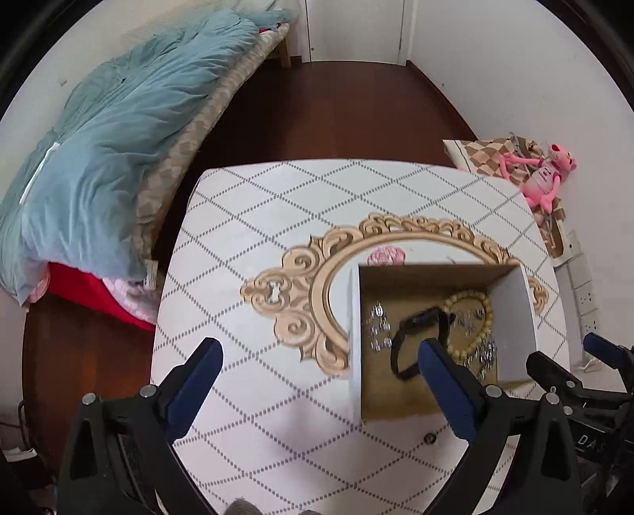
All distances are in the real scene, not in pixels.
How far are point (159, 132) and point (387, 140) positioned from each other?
101.8cm

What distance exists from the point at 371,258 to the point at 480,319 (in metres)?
0.149

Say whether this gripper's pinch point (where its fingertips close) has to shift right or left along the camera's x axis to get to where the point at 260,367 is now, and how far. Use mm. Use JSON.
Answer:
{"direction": "left", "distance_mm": 59}

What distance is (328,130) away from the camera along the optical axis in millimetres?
1075

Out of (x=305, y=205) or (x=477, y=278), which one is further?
(x=305, y=205)

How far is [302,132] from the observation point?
1076 millimetres

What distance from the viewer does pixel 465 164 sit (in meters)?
0.637

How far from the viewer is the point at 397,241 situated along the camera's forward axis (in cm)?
27.9

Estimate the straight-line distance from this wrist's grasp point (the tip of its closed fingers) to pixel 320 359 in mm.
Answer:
112

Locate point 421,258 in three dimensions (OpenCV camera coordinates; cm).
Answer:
(12.0, -1.2, 26.8)

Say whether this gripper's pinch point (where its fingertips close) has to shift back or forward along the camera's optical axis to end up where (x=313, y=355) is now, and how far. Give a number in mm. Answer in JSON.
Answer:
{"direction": "forward", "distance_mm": 100}

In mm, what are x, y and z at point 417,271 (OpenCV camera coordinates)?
(86, 2, 200)

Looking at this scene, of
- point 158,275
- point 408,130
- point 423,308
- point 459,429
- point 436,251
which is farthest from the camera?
point 408,130

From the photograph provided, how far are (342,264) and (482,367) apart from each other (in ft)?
0.657

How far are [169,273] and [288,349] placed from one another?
0.609ft

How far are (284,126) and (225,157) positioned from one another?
0.352 metres

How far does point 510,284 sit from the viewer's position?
0.643 feet

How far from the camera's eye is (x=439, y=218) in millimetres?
290

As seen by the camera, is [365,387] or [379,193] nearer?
[365,387]

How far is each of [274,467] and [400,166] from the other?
419 mm

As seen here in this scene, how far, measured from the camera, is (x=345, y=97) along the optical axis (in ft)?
4.047

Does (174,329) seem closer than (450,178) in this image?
Yes

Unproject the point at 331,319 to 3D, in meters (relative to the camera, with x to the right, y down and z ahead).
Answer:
(0.013, 0.051, 0.245)

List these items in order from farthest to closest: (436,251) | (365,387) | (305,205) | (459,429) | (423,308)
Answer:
(305,205) > (436,251) > (423,308) > (365,387) > (459,429)

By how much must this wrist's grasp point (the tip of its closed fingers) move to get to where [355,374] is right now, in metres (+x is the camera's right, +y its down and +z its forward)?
(0.026, 0.038, 0.026)

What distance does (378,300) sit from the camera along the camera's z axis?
24.7 centimetres

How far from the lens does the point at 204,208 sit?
0.315m
